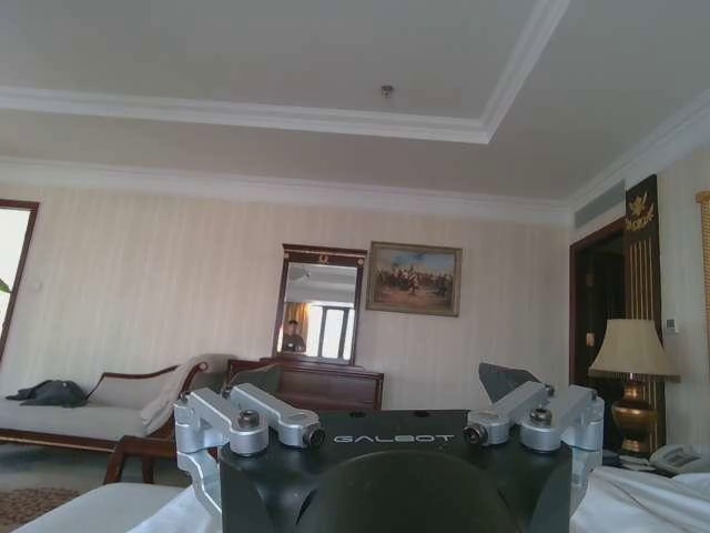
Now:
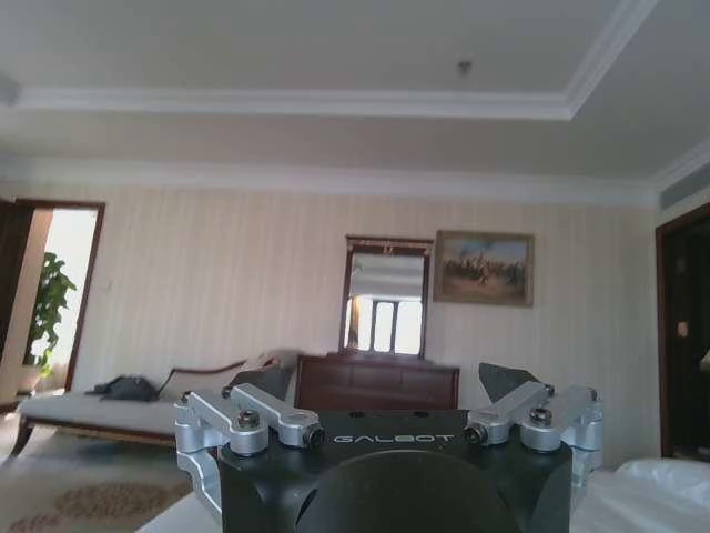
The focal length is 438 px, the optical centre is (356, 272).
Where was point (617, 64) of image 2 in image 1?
[519, 98]
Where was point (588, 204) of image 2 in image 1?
[511, 221]
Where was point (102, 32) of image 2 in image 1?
[28, 35]
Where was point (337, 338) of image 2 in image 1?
[271, 343]
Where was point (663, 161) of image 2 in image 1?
[575, 184]
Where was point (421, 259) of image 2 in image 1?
[354, 268]
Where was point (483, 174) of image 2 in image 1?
[415, 189]
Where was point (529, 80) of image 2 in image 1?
[448, 105]
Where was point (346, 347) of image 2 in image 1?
[279, 352]
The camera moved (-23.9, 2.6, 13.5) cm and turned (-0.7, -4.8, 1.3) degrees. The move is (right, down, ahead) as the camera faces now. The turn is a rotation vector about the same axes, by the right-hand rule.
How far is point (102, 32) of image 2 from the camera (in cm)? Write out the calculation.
Same point in image 1: (28, 35)
Lens distortion: small
Without the rotation = (28, 35) rotated by (0.7, 4.8, -1.3) degrees = (75, 48)
Shift in x = 75 - 102 = -27 px
Pixels from centre = 75 - 356 = -281 px
Depth = (focal length * move right - pixels from centre * move ahead) / shift = (438 * (-23.9) - (-281) * 13.5) / (-27) = (-10468.2 - (-3793.5)) / (-27) = -6674.7 / (-27) = 247.2 cm
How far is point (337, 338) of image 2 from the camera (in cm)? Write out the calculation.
Same point in image 1: (271, 343)
Lens distortion: small
Without the rotation = (271, 343) rotated by (0.7, 4.8, -1.3) degrees = (310, 338)
Shift in x = 310 - 337 = -27 px
Pixels from centre = 310 - 356 = -46 px
Depth = (focal length * move right - pixels from centre * move ahead) / shift = (438 * (-23.9) - (-46) * 13.5) / (-27) = (-10468.2 - (-621)) / (-27) = -9847.2 / (-27) = 364.7 cm
